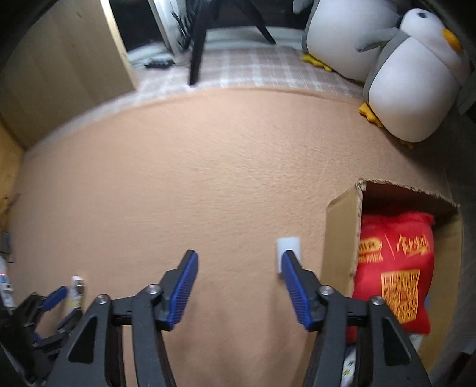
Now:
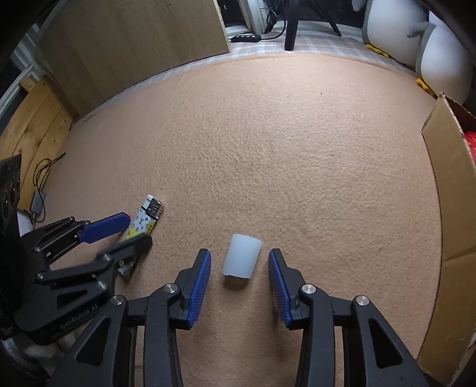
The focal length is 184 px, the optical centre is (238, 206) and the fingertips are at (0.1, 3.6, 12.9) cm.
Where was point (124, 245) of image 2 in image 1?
[68, 319]
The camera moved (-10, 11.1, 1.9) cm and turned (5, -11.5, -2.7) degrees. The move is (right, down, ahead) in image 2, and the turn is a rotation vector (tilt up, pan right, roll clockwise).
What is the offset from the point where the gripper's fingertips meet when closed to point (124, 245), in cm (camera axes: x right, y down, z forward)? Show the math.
Same point in image 1: (68, 319)
Lens distortion: too large to triangulate
Depth by eye: about 12.3 cm
Right of the camera: about -9.1 cm
Down from the camera: about 3.1 cm
From the fingertips = (right, down, depth) - fingertips = (-9.1, 3.1, 12.3) - (0.1, 3.6, 12.9) = (-9.2, -0.5, -0.6) cm
If I closed now, would that point be between the fingertips? no
